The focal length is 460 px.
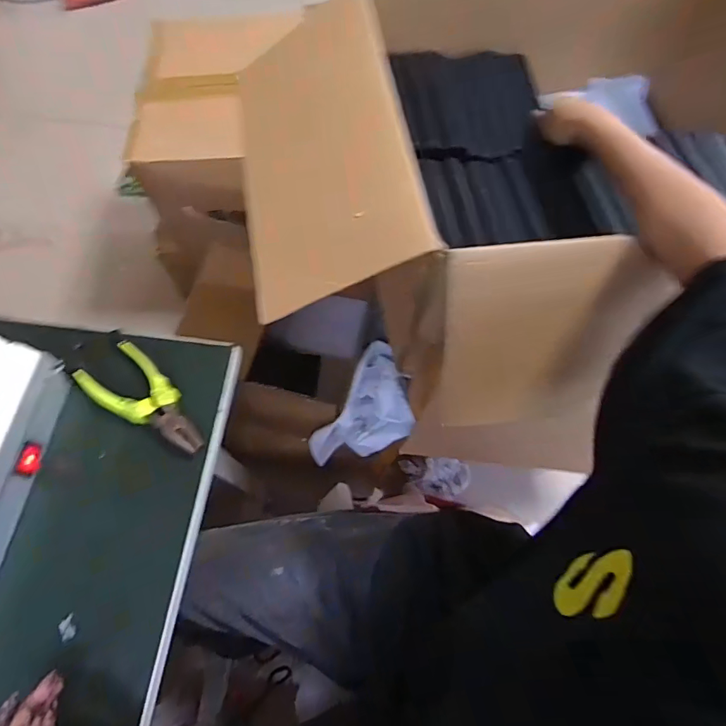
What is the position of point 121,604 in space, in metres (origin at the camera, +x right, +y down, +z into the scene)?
(-0.211, 0.211, 0.405)

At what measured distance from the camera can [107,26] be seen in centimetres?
212.3

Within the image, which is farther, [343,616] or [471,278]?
[343,616]

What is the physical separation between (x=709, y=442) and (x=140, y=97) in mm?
1066

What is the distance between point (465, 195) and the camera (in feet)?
1.65

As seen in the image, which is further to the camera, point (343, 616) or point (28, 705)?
point (343, 616)

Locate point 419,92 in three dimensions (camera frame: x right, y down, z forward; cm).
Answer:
(7.0, -33.2, 56.8)

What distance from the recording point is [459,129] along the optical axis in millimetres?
565

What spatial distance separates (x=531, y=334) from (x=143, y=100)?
0.89m

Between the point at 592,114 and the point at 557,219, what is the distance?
0.10 metres

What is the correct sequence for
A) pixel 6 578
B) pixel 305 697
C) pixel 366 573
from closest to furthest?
pixel 6 578 < pixel 366 573 < pixel 305 697

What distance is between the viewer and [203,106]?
864mm

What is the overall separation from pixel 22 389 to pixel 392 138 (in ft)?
1.31

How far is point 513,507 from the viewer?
1046 millimetres

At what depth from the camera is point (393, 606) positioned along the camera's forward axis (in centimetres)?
47.4

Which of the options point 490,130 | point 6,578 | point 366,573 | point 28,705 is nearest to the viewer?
point 28,705

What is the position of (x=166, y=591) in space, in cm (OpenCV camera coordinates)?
(-16.9, 19.6, 39.8)

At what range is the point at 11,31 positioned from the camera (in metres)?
1.92

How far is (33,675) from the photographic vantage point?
1.245 feet

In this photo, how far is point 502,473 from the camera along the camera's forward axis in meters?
1.06

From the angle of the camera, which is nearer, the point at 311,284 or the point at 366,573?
the point at 311,284

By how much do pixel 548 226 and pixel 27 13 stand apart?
253.6 centimetres

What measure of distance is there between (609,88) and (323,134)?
0.47m
